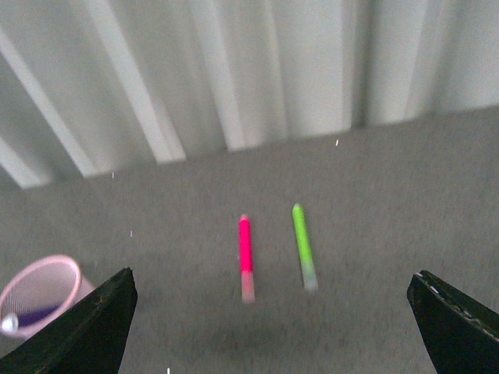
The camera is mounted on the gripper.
Q: If the gripper pulled the green marker @ column 300, row 229 sideways toward itself, which way would the green marker @ column 300, row 229 slide, left or right, from the camera's view?
A: left
Q: If a crop box centered on the pink cup @ column 51, row 284 were slid until it was centered on the green marker @ column 300, row 229, would it slide left or right?
A: right
Q: Measuring the pink cup @ column 51, row 284's sideways offset from the gripper along the camera's right-to-left axis, is it negative or positive?
A: positive
